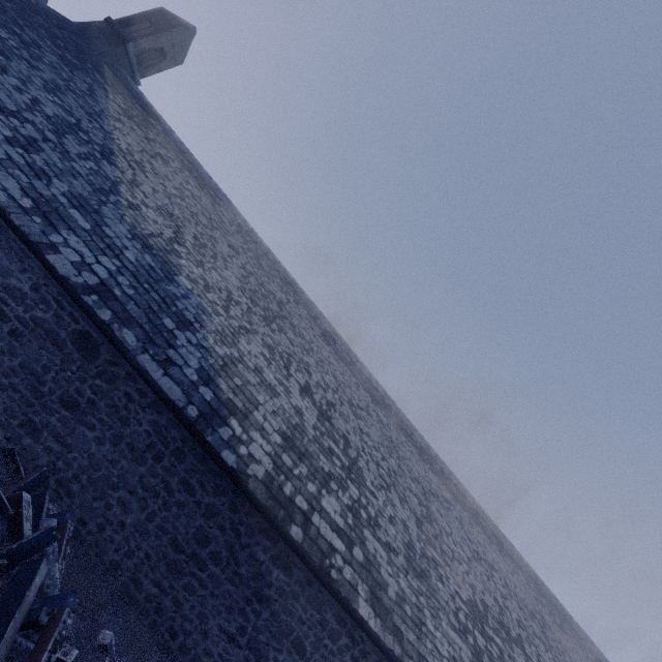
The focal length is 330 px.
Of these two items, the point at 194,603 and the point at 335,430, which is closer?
the point at 194,603

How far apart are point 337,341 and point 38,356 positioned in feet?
33.6

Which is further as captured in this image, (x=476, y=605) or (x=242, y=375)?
(x=476, y=605)

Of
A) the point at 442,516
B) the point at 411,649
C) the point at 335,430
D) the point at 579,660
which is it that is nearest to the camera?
the point at 411,649

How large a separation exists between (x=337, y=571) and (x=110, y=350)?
635cm

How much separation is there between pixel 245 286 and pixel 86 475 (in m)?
6.80

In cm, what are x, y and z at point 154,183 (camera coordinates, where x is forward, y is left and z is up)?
(1044, 556, 465)

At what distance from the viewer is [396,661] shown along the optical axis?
667 cm

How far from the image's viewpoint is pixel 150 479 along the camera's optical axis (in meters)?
6.09

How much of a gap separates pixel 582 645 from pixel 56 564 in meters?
21.5

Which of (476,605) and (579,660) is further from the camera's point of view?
(579,660)

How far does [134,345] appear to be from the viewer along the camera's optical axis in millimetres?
6367

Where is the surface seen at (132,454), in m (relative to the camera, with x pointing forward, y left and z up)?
(6.08, 3.64, -2.27)

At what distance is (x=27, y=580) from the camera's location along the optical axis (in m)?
3.83

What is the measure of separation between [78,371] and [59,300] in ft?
4.57

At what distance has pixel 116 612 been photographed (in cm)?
516

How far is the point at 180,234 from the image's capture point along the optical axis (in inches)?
388

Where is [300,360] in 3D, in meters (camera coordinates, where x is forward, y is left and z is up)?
(10.98, 1.01, -0.98)

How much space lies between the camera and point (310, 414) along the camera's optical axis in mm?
9508

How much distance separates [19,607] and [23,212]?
20.9 feet

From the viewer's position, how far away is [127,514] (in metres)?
5.88

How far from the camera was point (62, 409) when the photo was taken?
231 inches

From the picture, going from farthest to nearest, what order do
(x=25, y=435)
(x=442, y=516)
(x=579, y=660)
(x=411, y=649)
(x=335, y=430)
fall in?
(x=579, y=660), (x=442, y=516), (x=335, y=430), (x=411, y=649), (x=25, y=435)
